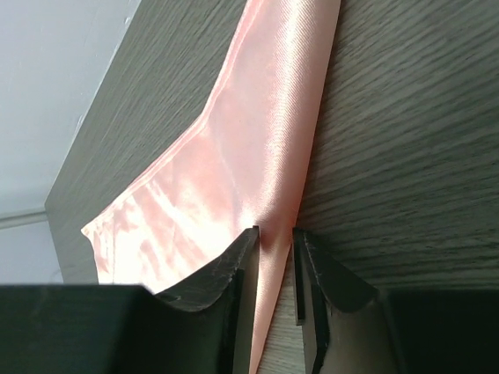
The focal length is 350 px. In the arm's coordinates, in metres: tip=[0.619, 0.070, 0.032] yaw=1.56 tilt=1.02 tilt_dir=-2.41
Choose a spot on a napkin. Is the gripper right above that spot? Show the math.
Napkin: pixel (263, 118)
Spot straight below the gripper: (287, 235)
Offset right in the image: about -0.010 m
Offset up in the image: about 0.051 m
Image right, in the arm's axes = (cos(yaw), sin(yaw)) = (cos(1.56), sin(1.56)) = (0.011, 1.000)
Image up, in the arm's axes = (-sin(yaw), cos(yaw)) = (-1.000, 0.011)
Move = offset right * image right + offset up * image up = -0.010 * (0.011, 1.000) + 0.051 * (-1.000, 0.011) = (-0.051, -0.009) m
New position = tip + move = (0.619, 0.070) + (-0.051, -0.009) = (0.568, 0.061) m
Distance to move = sqrt((-0.051)^2 + (-0.009)^2) = 0.052 m
Lined up (within 0.02 m)? 0.052 >= 0.02, so no
